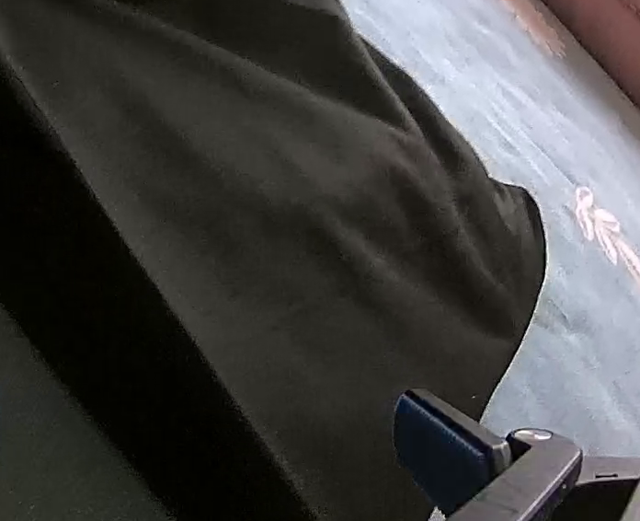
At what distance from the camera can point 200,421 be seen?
0.19 metres

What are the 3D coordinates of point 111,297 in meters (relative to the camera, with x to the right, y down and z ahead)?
(-0.060, 0.011, 0.190)

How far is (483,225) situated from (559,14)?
76.4 centimetres

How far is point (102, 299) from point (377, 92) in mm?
168

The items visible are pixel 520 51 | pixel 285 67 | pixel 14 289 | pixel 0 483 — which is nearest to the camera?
pixel 0 483

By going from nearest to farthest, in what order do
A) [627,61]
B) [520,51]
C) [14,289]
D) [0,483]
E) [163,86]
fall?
[0,483]
[14,289]
[163,86]
[520,51]
[627,61]

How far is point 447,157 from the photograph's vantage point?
0.32 meters

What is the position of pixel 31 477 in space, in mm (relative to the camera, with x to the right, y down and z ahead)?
(-76, 60, 165)

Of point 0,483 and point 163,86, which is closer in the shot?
point 0,483

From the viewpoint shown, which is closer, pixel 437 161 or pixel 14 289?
pixel 14 289

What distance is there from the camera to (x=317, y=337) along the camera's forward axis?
22.9cm

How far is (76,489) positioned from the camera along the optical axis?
17.1cm

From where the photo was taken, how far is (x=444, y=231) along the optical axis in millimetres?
287

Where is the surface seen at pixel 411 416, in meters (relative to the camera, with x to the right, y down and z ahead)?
(0.019, 0.031, 0.134)

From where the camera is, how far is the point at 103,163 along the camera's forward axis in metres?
0.20

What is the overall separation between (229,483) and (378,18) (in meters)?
0.39

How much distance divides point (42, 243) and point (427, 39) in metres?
0.41

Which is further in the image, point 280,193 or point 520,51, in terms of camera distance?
point 520,51

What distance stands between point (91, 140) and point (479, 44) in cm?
48.1

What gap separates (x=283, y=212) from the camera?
242mm

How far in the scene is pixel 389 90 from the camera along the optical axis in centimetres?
30.8

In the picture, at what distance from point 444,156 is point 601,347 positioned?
0.611 ft

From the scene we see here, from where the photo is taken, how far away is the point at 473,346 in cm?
28.3
